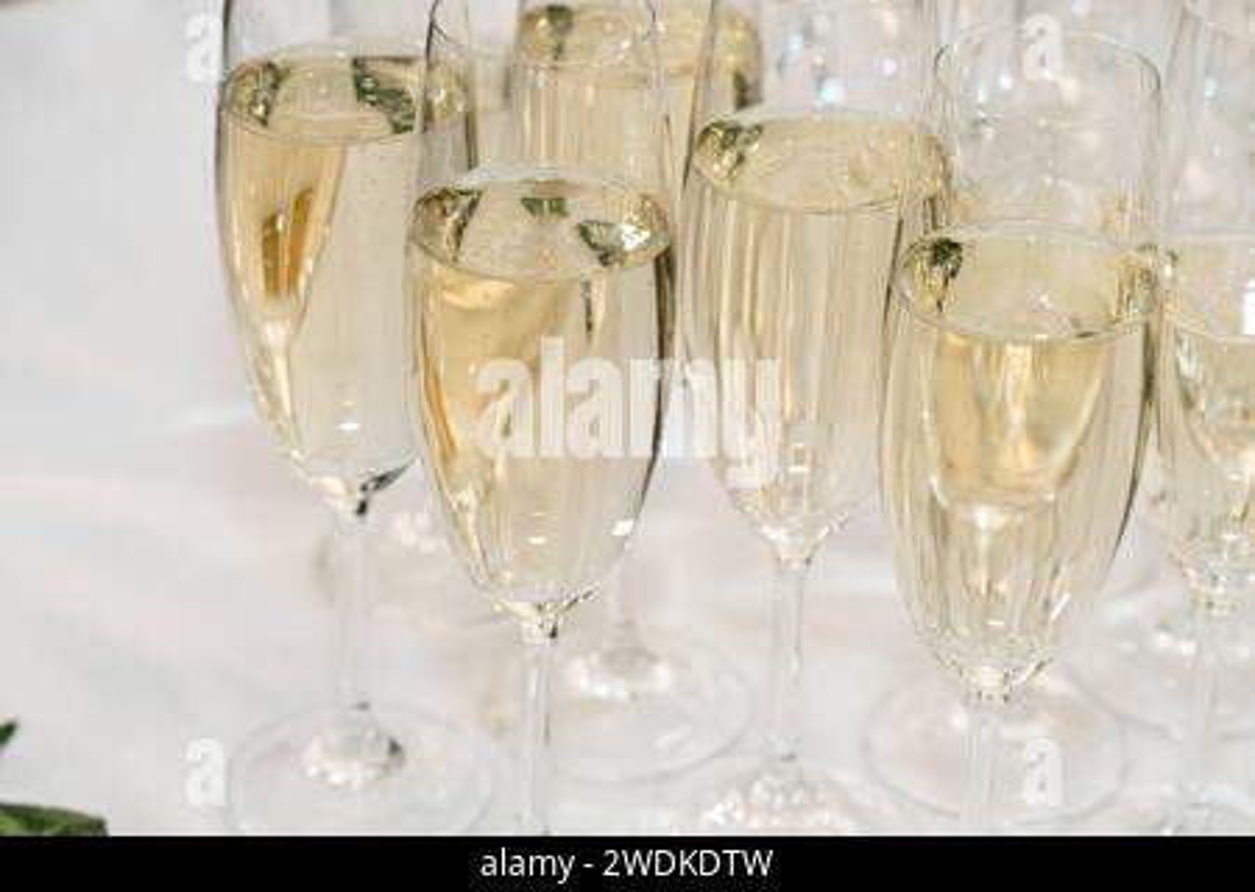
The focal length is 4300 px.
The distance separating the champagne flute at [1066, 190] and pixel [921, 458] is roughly 7.5 cm.
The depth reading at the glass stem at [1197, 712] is 110.0 cm.
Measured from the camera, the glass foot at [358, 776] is 114.4 cm away.
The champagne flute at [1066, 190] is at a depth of 98.6 cm.
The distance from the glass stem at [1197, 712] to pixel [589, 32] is 23.3 cm.
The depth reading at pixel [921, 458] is 96.2 cm.
